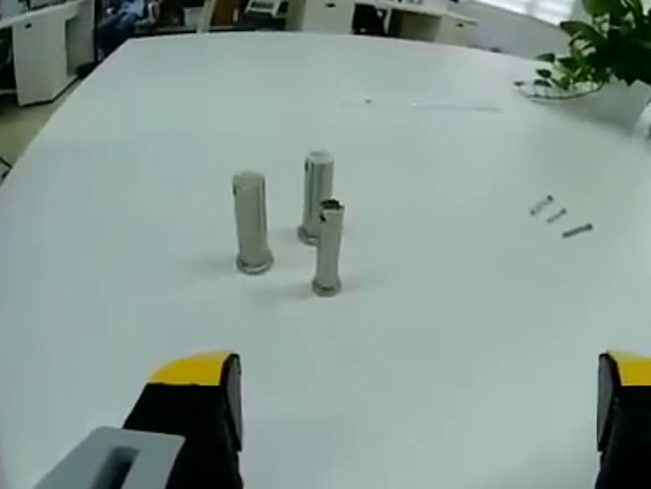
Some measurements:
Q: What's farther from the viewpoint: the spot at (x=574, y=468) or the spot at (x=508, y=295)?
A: spot at (x=508, y=295)
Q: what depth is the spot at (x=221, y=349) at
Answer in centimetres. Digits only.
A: 19.9
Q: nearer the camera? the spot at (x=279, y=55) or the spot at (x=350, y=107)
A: spot at (x=350, y=107)
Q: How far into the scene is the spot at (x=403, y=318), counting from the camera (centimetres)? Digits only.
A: 22.4
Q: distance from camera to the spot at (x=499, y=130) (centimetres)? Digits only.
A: 48.8
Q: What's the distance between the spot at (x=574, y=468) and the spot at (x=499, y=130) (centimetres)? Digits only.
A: 47.8
